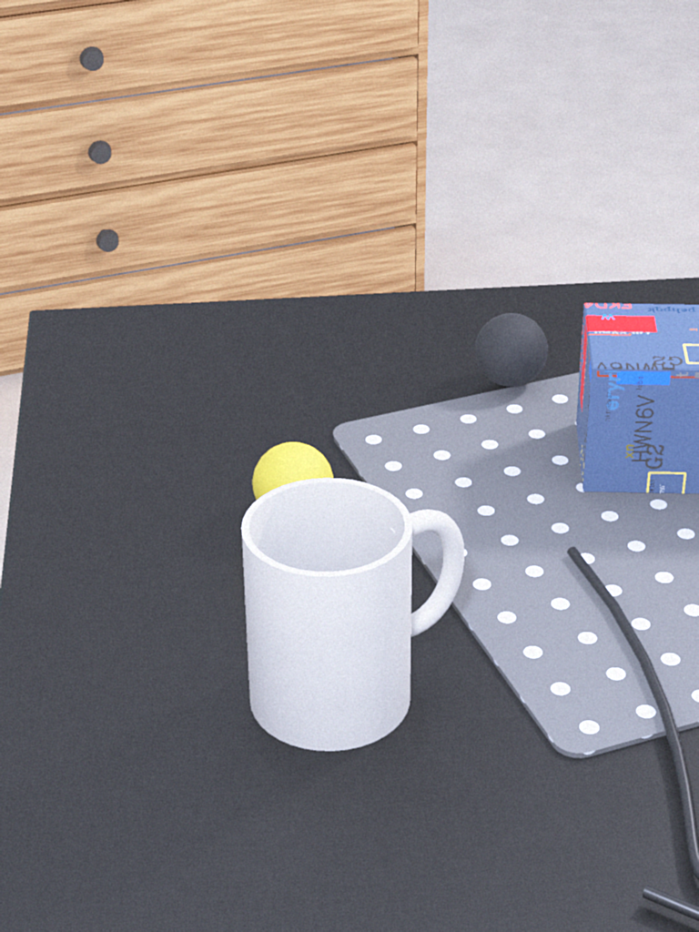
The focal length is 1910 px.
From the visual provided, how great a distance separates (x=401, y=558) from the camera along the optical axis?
0.831 metres

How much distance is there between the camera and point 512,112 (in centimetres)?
303.3

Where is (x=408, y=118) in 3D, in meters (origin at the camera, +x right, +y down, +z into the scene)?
(0.072, -0.428, 2.353)

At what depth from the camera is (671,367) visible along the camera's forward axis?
991 mm

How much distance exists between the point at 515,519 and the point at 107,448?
9.36 inches

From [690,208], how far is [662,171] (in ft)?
0.425

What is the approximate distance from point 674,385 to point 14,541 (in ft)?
1.167

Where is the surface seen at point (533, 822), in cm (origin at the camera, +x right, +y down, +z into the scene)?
(8.0, 15.4, 82.7)

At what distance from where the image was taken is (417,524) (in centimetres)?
86.9

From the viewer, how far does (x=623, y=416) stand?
3.303 ft

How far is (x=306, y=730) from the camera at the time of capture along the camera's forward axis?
0.862 meters

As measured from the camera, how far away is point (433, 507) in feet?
3.359

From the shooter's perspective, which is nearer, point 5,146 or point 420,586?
point 420,586

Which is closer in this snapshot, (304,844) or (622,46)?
(304,844)

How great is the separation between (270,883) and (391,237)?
1.703 m

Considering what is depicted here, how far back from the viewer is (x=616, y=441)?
1016 mm

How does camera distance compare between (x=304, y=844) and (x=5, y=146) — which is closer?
(x=304, y=844)
